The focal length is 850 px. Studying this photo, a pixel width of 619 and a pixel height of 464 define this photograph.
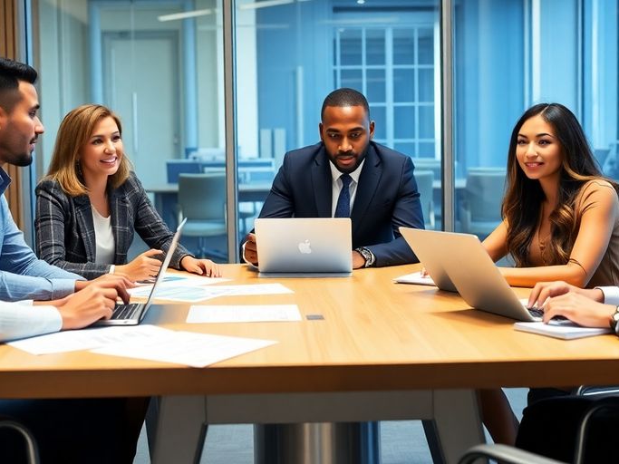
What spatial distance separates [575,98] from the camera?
19.3 feet

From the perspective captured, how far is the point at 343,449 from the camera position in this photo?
225cm

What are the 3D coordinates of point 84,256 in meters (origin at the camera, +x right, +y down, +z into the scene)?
(-0.87, 0.10, 3.29)

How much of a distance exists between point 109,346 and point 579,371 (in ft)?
2.83

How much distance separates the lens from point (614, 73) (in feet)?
19.3

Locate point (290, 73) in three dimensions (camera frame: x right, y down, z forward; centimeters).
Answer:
(-13, -107, 576)

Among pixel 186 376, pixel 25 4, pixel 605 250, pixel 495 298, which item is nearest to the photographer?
pixel 186 376

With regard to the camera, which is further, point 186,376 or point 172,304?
point 172,304

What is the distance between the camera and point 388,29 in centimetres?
578

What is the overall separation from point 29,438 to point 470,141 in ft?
15.5

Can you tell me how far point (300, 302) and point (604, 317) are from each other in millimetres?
809

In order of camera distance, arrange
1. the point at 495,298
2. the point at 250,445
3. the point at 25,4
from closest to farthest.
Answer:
the point at 495,298
the point at 250,445
the point at 25,4

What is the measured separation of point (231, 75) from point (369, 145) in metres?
2.12

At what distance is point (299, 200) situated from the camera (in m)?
3.73

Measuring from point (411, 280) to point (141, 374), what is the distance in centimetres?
132

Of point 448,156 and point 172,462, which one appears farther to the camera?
point 448,156

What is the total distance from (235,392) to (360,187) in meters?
2.22

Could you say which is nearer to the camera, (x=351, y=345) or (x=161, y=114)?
(x=351, y=345)

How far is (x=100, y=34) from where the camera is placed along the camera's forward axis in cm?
576

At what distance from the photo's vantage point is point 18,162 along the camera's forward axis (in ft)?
8.62

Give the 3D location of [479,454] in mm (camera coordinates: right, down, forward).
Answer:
(256, 335, 1285)

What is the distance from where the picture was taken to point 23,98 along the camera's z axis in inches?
102

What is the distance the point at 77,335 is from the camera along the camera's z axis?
1.75 meters
